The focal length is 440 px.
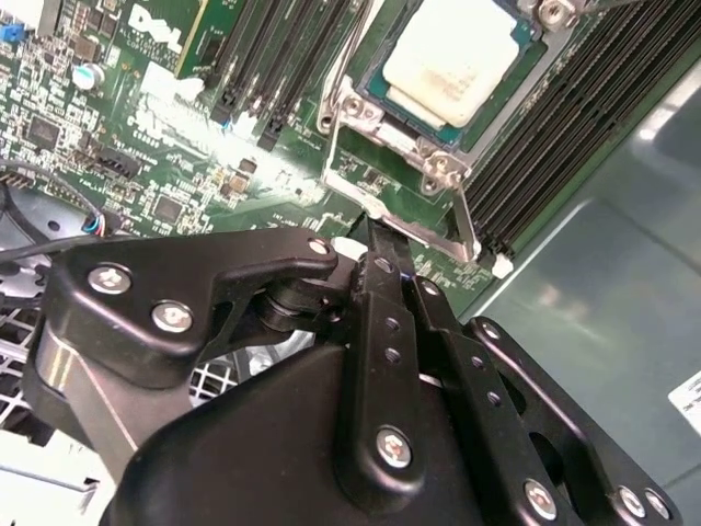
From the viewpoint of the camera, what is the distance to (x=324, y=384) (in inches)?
3.02

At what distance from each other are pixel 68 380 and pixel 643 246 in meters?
0.19

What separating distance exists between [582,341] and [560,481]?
0.312 ft

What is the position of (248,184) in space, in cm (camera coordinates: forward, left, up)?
(20.1, 4.6, 3.5)

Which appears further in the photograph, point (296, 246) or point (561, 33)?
point (561, 33)

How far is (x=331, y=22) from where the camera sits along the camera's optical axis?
0.17m

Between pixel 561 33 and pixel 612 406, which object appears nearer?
pixel 612 406

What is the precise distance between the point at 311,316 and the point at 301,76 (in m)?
0.11

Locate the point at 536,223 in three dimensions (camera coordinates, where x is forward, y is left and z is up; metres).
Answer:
(0.214, -0.093, 0.019)

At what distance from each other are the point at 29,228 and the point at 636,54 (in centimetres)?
27.7

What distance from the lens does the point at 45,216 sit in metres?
0.22

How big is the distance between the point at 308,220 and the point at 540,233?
0.380 ft

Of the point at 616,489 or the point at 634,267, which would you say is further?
the point at 634,267

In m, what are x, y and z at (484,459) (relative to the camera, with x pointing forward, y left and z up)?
(0.071, -0.022, -0.033)

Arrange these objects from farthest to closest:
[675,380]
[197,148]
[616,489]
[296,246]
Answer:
[197,148]
[675,380]
[296,246]
[616,489]

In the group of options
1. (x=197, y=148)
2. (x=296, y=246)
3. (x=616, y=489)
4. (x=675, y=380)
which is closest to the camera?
(x=616, y=489)

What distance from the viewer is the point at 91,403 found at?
0.07 meters

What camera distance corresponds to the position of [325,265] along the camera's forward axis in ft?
0.36

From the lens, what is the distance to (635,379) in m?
0.15

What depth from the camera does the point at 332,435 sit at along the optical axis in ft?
0.22

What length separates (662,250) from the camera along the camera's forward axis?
0.521 feet

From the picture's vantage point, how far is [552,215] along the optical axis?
21.3cm

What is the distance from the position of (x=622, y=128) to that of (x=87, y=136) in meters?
0.23
